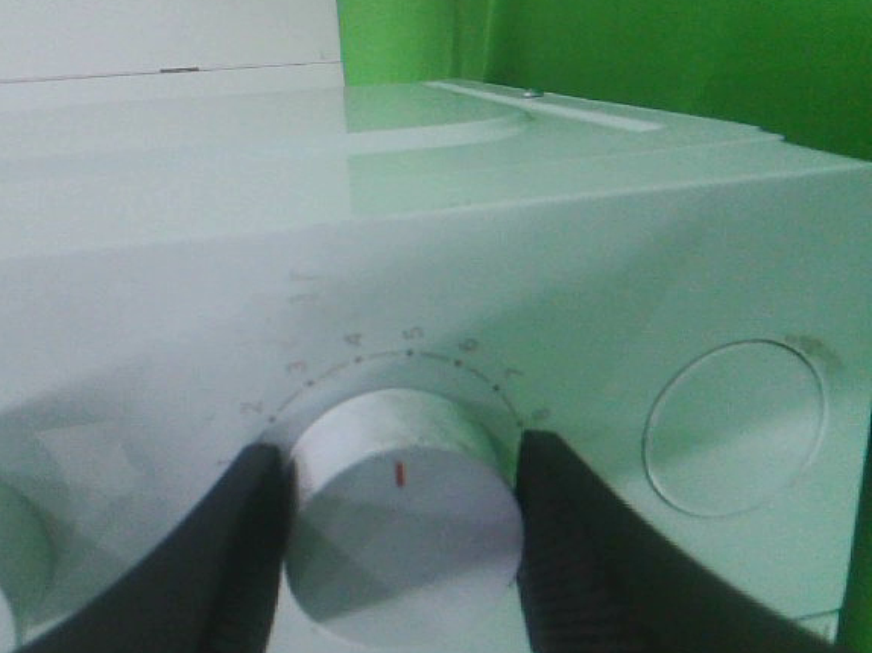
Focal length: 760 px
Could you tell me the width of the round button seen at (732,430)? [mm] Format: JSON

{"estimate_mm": 34}

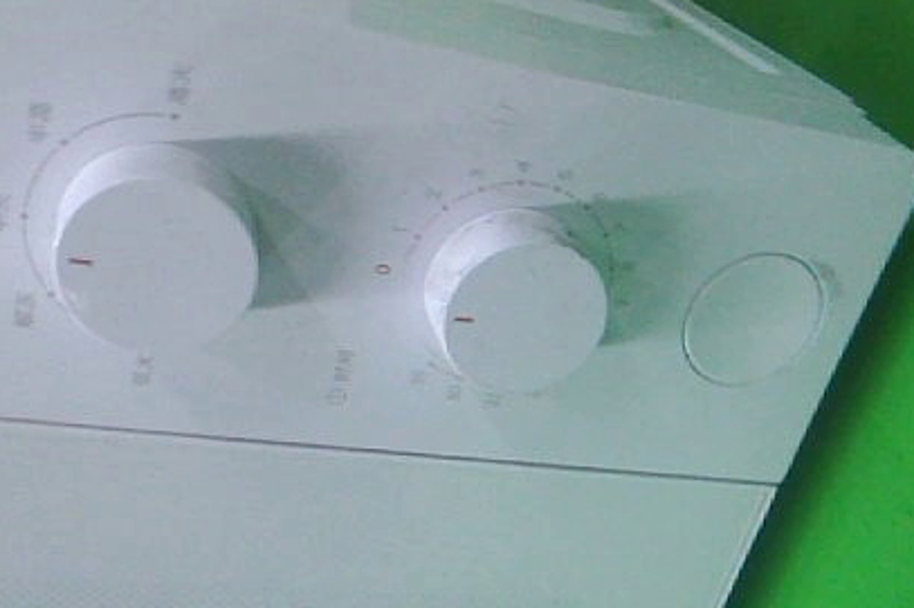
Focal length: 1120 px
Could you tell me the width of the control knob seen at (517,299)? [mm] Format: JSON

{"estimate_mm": 35}

